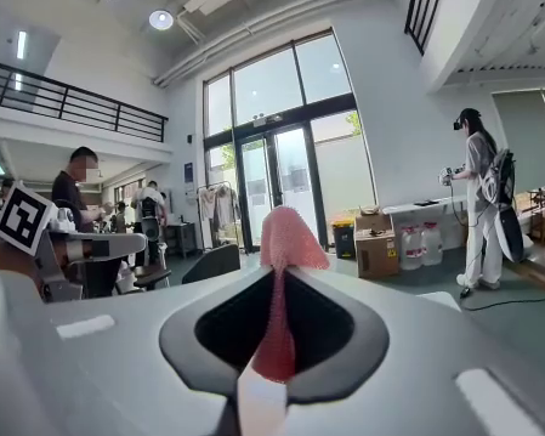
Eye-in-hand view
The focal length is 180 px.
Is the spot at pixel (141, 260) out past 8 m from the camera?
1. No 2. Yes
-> 1
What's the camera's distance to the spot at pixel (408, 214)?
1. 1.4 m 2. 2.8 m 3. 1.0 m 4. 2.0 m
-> 4
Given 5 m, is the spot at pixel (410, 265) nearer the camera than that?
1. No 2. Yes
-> 2
